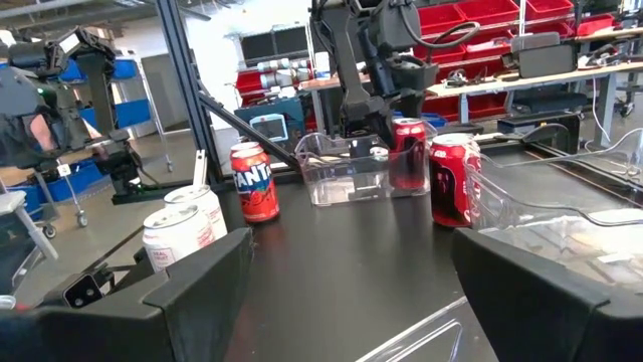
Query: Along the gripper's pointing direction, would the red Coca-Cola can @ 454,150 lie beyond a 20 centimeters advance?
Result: yes
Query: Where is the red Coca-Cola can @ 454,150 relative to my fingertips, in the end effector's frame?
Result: right: 164 millimeters; down: 56 millimeters; forward: 328 millimeters
